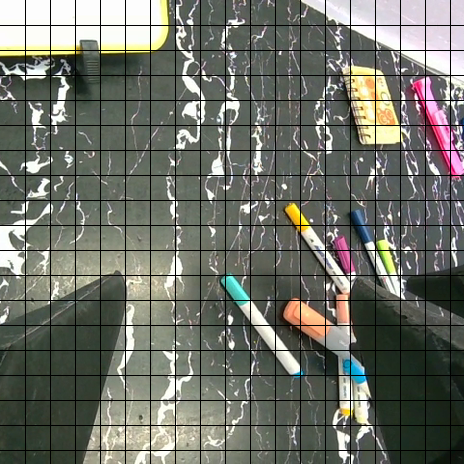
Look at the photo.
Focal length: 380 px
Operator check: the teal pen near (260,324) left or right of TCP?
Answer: Right.
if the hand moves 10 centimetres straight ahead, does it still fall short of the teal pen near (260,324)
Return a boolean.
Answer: False
